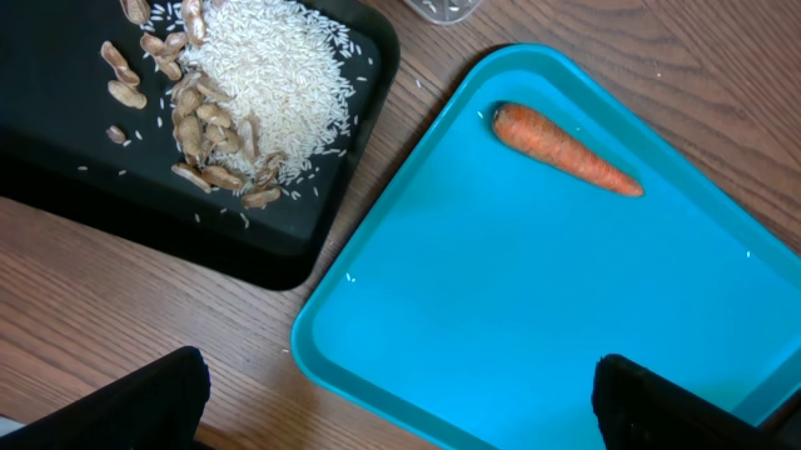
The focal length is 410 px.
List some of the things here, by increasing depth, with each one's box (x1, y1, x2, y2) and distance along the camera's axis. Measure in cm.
peanut: [100, 41, 140, 86]; 25.1 cm
peanut: [159, 32, 188, 58]; 25.2 cm
peanut: [140, 32, 165, 56]; 25.2 cm
peanut: [153, 55, 183, 81]; 25.5 cm
peanut: [175, 88, 203, 118]; 25.7 cm
peanut: [196, 76, 233, 102]; 25.8 cm
peanut: [108, 80, 148, 109]; 26.0 cm
white rice pile: [180, 0, 355, 184]; 26.1 cm
peanut: [196, 104, 232, 128]; 26.3 cm
orange carrot: [493, 104, 643, 198]; 26.8 cm
peanut: [106, 126, 126, 144]; 26.8 cm
peanut: [238, 120, 258, 162]; 27.0 cm
black tray: [0, 0, 399, 289]; 27.2 cm
peanut: [171, 162, 212, 194]; 27.6 cm
peanut: [202, 166, 244, 191]; 28.0 cm
peanut: [242, 188, 280, 209]; 28.8 cm
blue tray: [293, 45, 801, 449]; 33.3 cm

